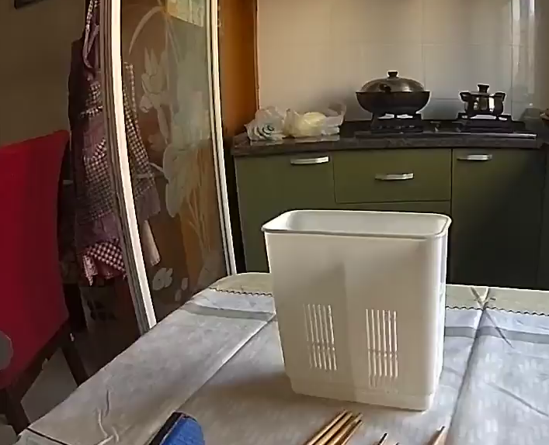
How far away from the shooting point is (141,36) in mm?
1185

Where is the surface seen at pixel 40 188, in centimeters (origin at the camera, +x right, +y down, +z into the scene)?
(-64.6, -11.1, 120.1)

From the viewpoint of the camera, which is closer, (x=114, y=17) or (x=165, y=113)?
(x=114, y=17)

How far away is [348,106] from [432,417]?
6.934 feet

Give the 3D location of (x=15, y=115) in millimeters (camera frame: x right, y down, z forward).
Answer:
(-1704, -720, 2719)

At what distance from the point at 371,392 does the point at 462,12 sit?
2.280 metres

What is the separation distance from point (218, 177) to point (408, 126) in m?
0.843

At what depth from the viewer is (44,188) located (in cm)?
122.7

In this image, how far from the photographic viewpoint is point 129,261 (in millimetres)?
1121

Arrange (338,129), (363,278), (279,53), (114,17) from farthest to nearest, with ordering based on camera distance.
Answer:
(279,53) → (338,129) → (114,17) → (363,278)

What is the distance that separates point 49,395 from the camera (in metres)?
1.756

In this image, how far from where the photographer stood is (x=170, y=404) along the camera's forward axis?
0.430m

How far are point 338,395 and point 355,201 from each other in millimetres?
1556

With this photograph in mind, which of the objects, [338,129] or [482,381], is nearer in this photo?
[482,381]

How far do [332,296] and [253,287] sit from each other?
1.083 ft

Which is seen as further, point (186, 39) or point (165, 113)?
point (186, 39)

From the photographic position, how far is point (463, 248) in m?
1.884

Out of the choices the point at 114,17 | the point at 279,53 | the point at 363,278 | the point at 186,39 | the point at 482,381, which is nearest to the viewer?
the point at 363,278

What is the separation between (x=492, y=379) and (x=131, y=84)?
3.507 ft

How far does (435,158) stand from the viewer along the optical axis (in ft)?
5.937

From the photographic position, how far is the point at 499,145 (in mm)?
1740

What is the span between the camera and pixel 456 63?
218.8cm

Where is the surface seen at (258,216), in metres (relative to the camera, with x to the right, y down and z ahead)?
(-0.065, -0.025, 2.003)
